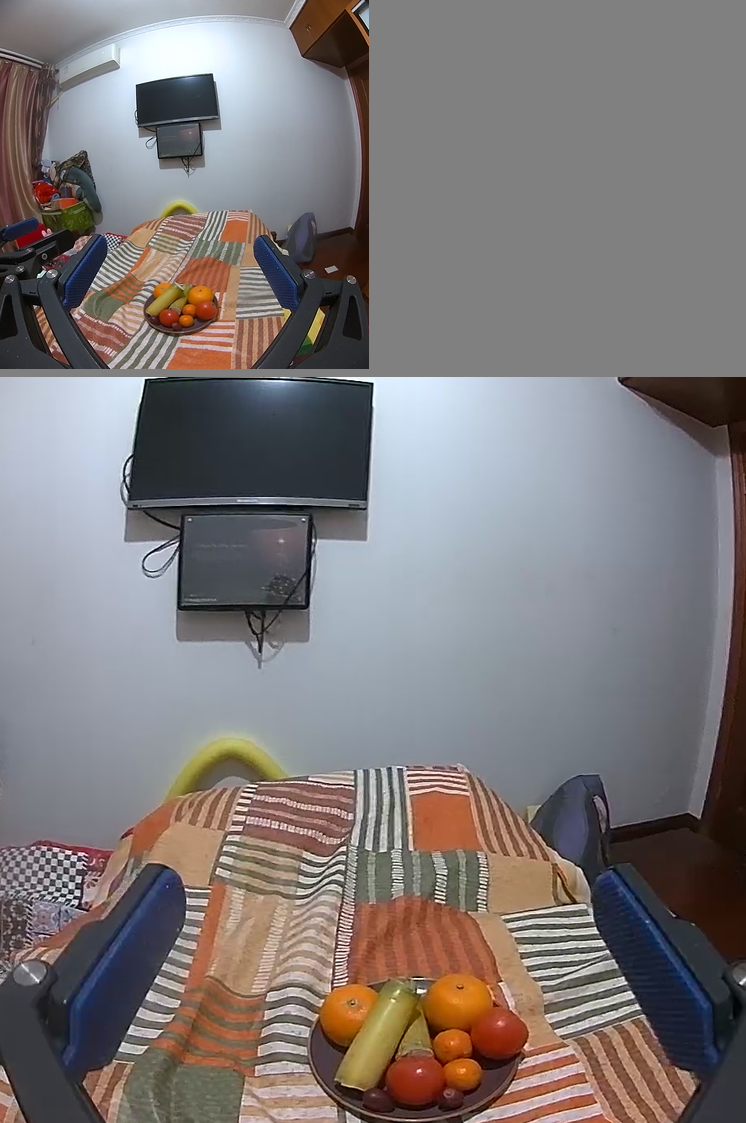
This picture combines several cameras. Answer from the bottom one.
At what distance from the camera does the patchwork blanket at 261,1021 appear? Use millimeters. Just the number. 433
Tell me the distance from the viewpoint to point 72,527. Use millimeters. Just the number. 1206
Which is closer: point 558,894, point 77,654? point 558,894
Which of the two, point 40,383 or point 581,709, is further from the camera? point 581,709
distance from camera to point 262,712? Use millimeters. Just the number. 1513
